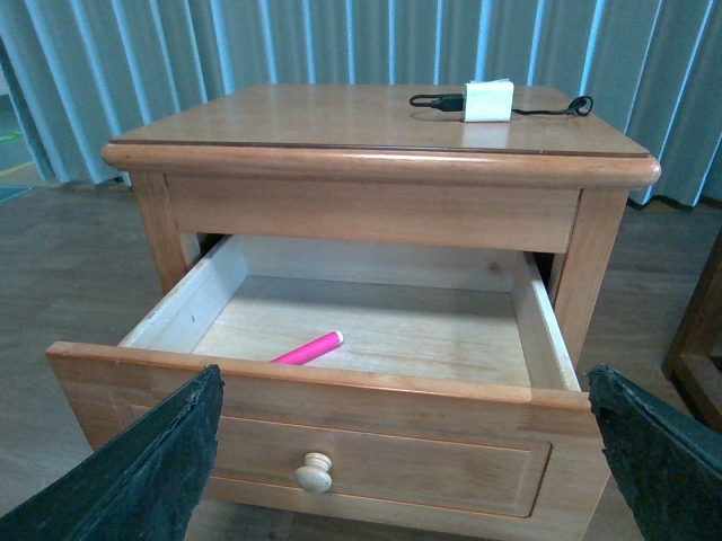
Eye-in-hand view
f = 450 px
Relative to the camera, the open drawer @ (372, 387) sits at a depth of 26.7 cm.
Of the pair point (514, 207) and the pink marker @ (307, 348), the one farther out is the pink marker @ (307, 348).
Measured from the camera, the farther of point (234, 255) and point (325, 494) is point (234, 255).
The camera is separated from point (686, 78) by 140.5 cm.
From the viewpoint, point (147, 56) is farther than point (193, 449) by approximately 153.3 cm.
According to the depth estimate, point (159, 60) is 161.5 cm from the camera.
